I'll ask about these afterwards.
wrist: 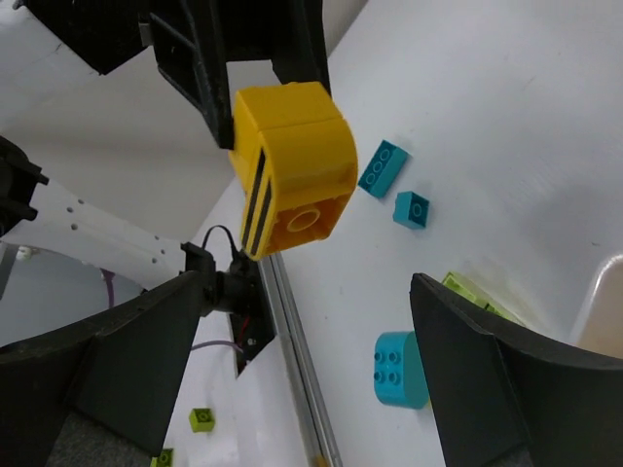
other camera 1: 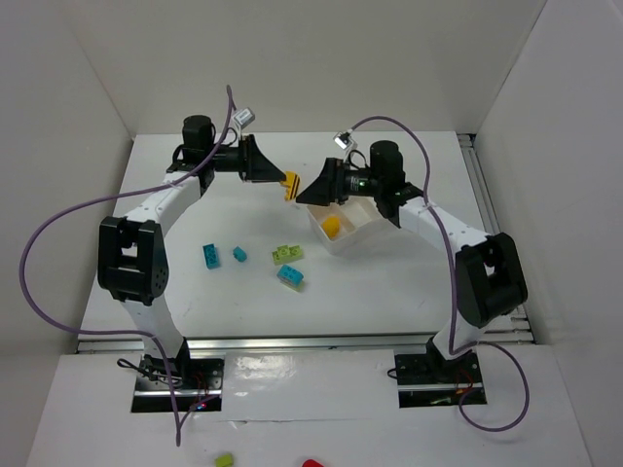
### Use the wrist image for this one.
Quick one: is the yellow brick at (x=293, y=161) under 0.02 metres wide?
no

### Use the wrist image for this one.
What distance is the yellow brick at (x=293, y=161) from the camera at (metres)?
0.118 metres

